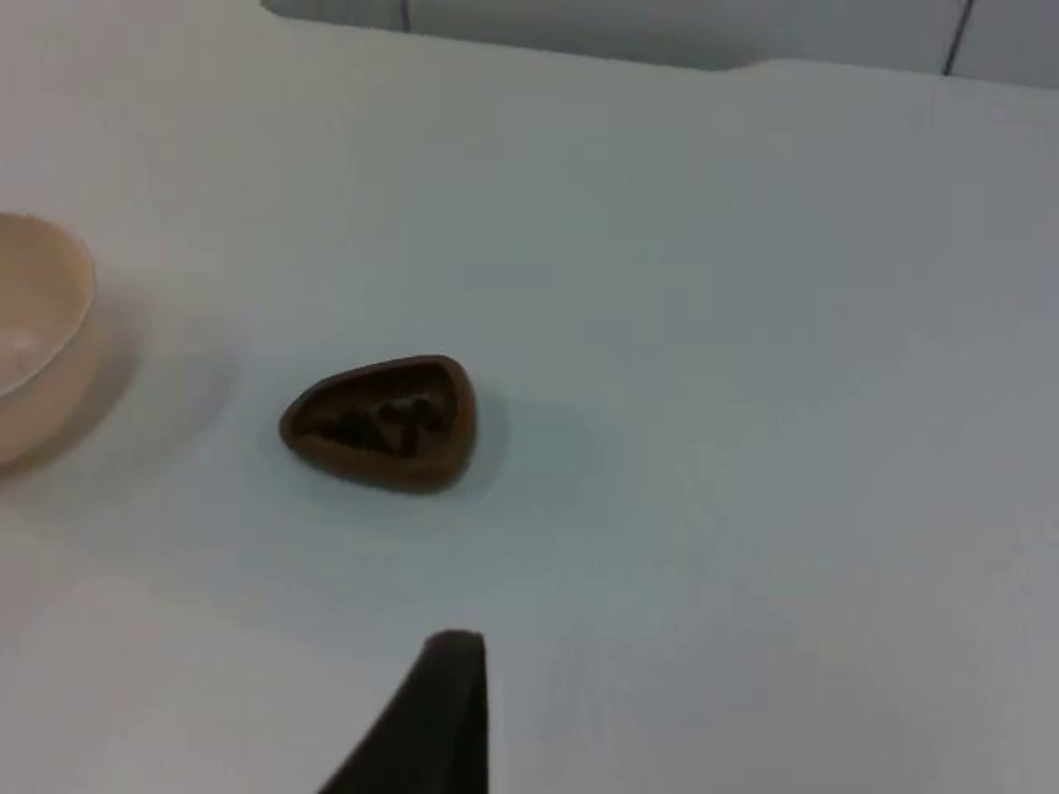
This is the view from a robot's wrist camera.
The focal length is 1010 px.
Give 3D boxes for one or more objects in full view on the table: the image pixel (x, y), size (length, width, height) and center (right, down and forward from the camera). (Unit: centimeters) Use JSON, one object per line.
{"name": "small brown wooden bowl", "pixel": [399, 424], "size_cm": [9.1, 6.8, 2.7], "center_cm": [-7.2, 1.9, 48.7]}

